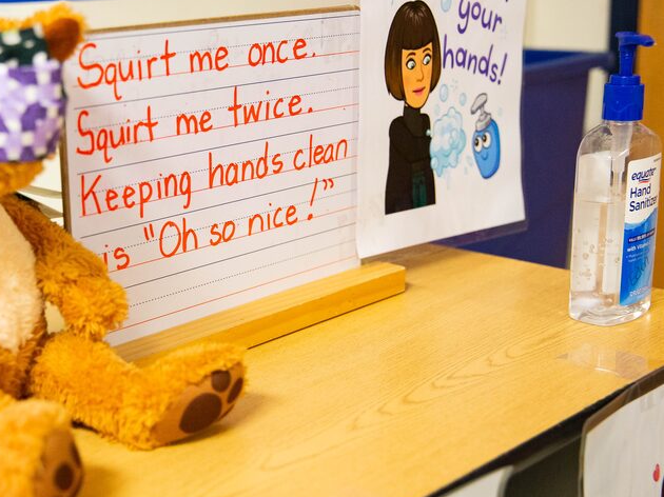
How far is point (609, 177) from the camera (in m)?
0.982
